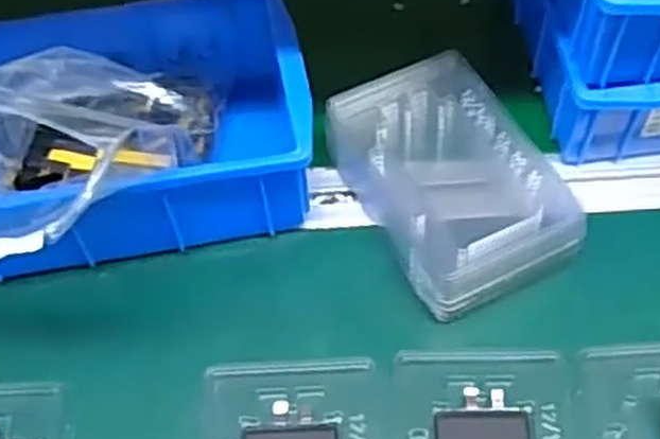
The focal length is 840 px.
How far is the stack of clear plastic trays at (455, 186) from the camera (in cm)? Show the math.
Edge pixels: (386, 75), (521, 284)
True size ~ 13.3 cm
Size in pixels = sqrt((521 - 386)**2 + (284 - 75)**2) = 249 px
Depth = focal length * true size / size in pixels = 840 * 13.3 / 249 = 44.9 cm
